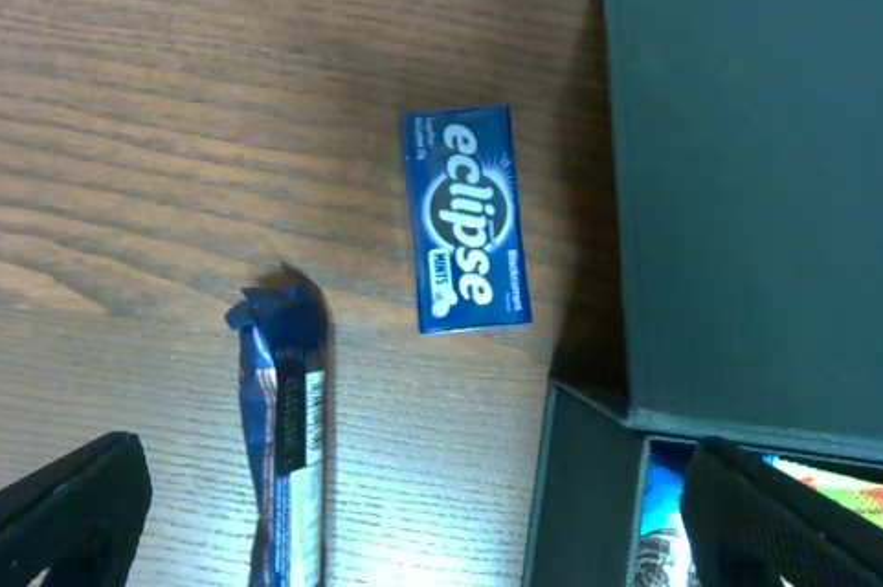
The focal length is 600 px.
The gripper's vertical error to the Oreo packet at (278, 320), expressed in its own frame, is 3.5 centimetres down.
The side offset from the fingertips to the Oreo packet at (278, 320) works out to 4.4 centimetres to the left.
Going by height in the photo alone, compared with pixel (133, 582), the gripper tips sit higher.
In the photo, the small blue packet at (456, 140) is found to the right of the gripper.
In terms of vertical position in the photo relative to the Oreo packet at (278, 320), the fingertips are further down.
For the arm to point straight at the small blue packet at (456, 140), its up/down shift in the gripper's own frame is 1.8 centimetres up.
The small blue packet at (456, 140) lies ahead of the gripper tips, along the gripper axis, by 13.0 centimetres.
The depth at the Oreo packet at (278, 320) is 20.1 centimetres.
